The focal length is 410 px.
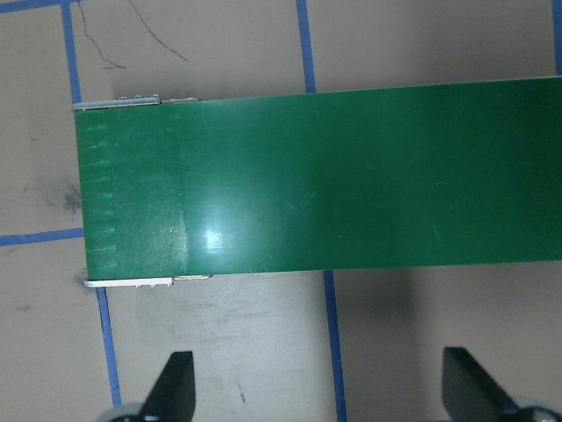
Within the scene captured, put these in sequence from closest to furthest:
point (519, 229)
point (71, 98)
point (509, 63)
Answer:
point (519, 229), point (509, 63), point (71, 98)

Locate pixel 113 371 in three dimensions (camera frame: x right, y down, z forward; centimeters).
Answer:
(-18.5, 17.4, 43.8)

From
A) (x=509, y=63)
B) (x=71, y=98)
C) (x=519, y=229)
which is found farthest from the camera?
(x=71, y=98)

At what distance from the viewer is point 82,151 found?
0.36 m

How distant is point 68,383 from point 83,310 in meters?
0.08

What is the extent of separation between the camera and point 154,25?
0.41m

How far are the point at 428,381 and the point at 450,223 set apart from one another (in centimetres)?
18.2

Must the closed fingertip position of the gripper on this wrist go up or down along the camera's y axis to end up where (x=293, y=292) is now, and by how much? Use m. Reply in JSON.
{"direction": "down", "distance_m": 0.026}

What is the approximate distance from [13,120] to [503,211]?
489mm

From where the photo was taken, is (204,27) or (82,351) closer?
(204,27)

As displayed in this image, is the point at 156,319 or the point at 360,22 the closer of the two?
the point at 360,22

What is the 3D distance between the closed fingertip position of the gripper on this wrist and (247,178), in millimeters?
213

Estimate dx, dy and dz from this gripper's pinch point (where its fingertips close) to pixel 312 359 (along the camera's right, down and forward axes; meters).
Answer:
(0.017, 0.097, 0.263)

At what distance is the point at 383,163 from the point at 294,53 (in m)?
0.15

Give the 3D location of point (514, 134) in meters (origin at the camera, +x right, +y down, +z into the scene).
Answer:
(0.189, -0.062, 0.335)

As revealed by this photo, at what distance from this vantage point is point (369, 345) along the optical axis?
0.42 meters

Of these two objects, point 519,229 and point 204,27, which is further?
point 204,27

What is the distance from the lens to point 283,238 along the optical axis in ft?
1.15

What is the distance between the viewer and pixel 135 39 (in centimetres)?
41.6

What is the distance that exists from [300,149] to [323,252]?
90 millimetres

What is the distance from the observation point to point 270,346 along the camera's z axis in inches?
16.76

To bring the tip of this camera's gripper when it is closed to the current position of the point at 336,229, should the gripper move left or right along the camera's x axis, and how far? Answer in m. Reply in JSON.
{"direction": "right", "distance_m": 0.033}

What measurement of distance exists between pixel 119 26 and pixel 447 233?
1.239 feet

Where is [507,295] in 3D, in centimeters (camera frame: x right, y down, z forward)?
(22.4, 8.6, 40.8)

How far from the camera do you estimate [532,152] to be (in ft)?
1.10

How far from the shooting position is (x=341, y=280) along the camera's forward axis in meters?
0.42

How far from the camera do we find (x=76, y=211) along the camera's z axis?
1.412ft
